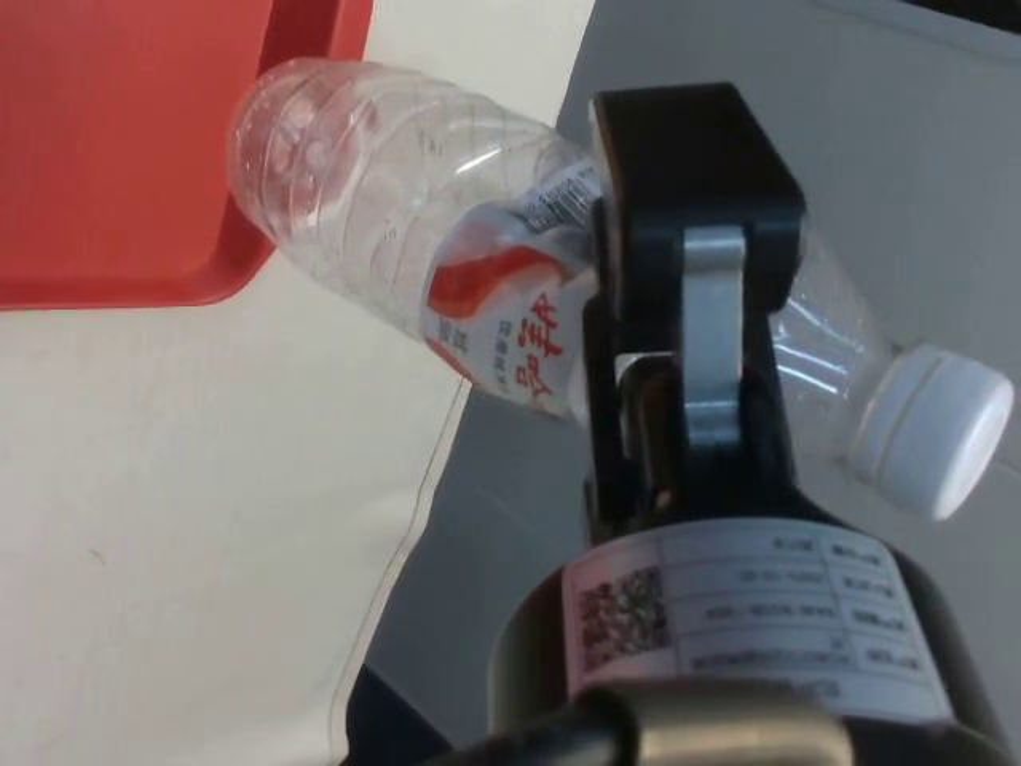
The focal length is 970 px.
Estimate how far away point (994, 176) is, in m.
1.03
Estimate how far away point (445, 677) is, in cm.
144.5
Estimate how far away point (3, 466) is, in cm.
45.9
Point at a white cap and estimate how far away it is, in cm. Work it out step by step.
Pixel: (937, 415)
Edge pixels: (895, 503), (966, 360)
Size in the image = √((966 - 895)² + (503 - 360)²) = 160 px
True size ≈ 4.0 cm
Depth = focal length × true size / size in the image = 970 × 4.0 / 160 = 24.2 cm
